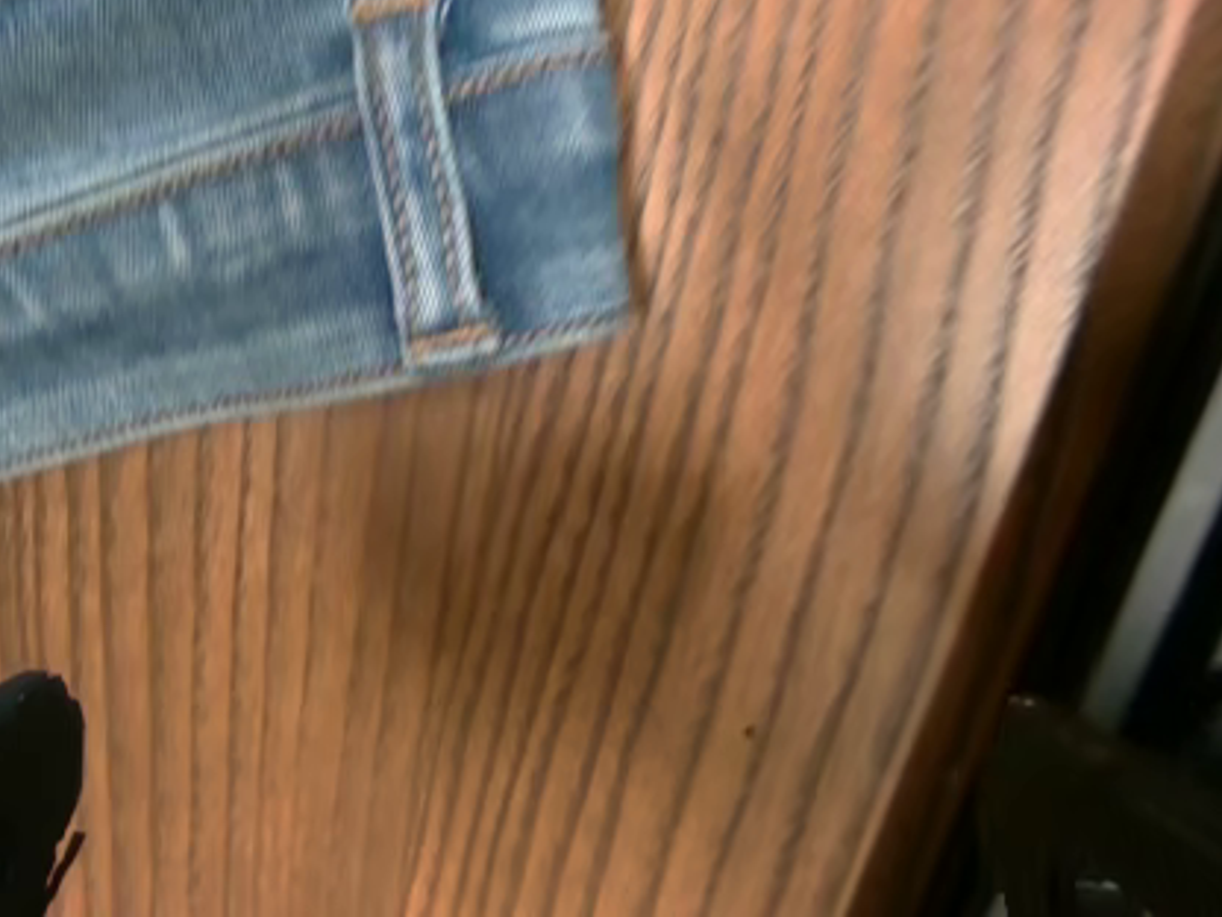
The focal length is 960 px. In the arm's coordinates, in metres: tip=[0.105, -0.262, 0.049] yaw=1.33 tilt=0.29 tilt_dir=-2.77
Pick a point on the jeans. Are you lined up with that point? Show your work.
Jeans: pixel (107, 148)
Where the gripper would land: (582, 563)
Gap right in the image ≈ -0.069 m
Gap up in the image ≈ 0.057 m
Image right, in the arm's axes = (cos(yaw), sin(yaw)) = (cos(1.33), sin(1.33)) = (0.238, 0.971)
Image up, in the arm's axes = (-sin(yaw), cos(yaw)) = (-0.971, 0.238)
Move = gap right * image right + gap up * image up = -0.069 * (0.238, 0.971) + 0.057 * (-0.971, 0.238) = (-0.072, -0.053) m
Goal = tip + move = (0.105, -0.262) + (-0.072, -0.053) = (0.033, -0.315) m
Length of the move = sqrt((-0.072)^2 + (-0.053)^2) = 0.089 m
Lined up (within 0.02 m)? 0.089 >= 0.02, so no
